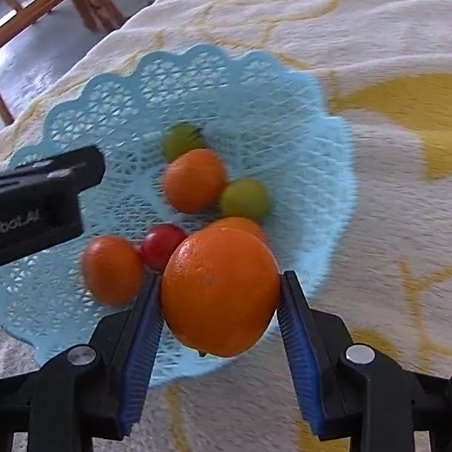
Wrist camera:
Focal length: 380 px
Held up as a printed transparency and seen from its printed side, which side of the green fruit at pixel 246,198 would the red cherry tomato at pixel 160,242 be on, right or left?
Left.

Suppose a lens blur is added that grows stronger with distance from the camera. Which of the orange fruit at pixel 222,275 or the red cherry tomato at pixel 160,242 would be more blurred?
The red cherry tomato.

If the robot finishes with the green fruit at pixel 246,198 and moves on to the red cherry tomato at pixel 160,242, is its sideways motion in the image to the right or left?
Left.

